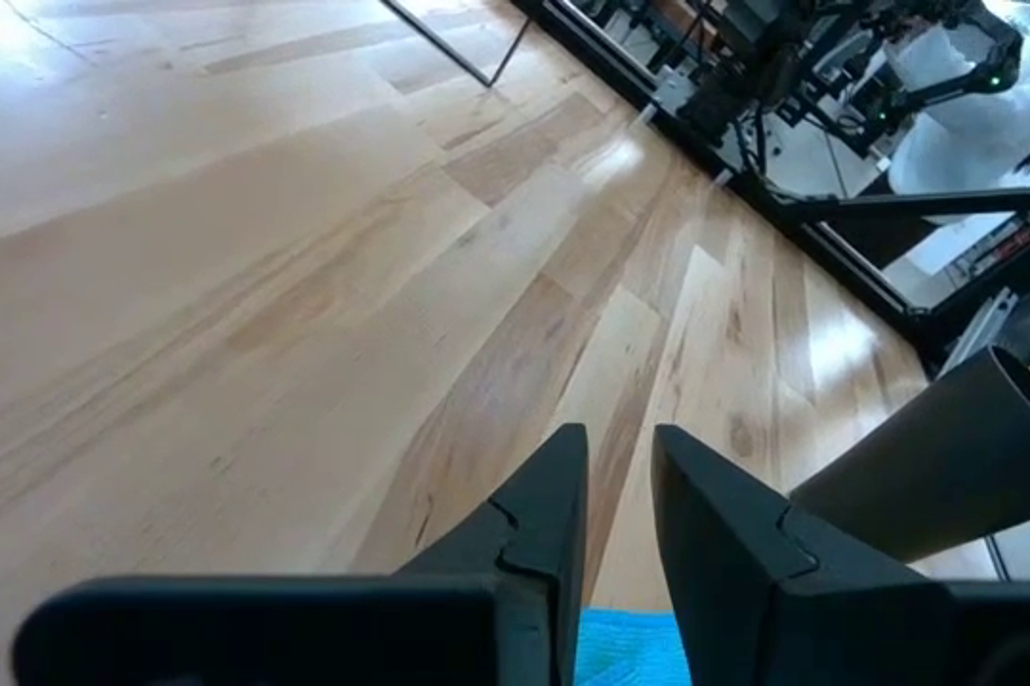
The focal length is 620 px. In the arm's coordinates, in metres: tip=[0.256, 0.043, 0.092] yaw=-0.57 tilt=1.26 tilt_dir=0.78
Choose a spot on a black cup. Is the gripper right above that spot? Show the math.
Black cup: at (950, 467)
Spot straight below the gripper: (380, 671)
Gap right in the image ≈ 0.215 m
Gap up in the image ≈ 0.106 m
Image right, in the arm's axes = (cos(yaw), sin(yaw)) = (cos(-0.57), sin(-0.57)) = (0.842, -0.540)
Image up, in the arm's axes = (-sin(yaw), cos(yaw)) = (0.540, 0.842)
Move = gap right * image right + gap up * image up = 0.215 * (0.842, -0.540) + 0.106 * (0.540, 0.842) = (0.238, -0.027) m
Goal = tip + move = (0.256, 0.043) + (0.238, -0.027) = (0.494, 0.016) m
Length of the move = sqrt(0.238^2 + (-0.027)^2) = 0.240 m
Lined up (within 0.02 m)? 0.240 >= 0.02, so no
